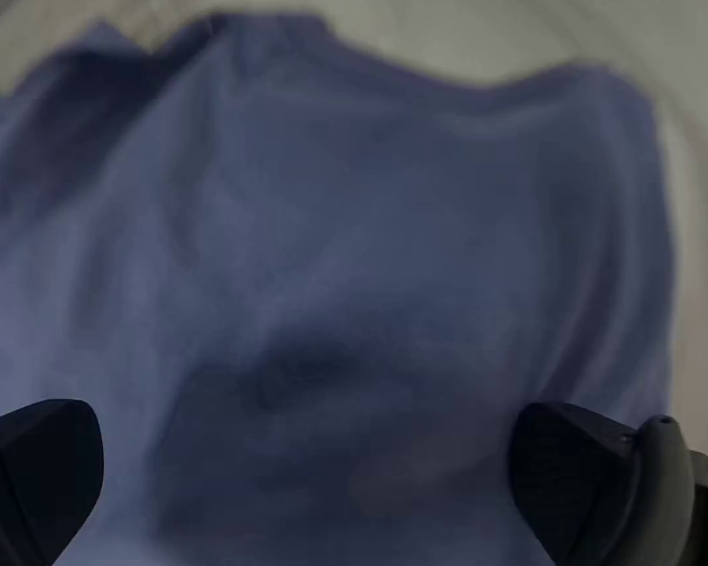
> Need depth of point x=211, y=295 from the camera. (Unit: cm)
11.0 centimetres
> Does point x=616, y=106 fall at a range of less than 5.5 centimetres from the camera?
no
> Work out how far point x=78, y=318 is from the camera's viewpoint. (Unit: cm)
10.5 centimetres
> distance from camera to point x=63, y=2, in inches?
5.4 inches
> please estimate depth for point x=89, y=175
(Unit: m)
0.114 metres
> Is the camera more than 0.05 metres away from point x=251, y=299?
yes
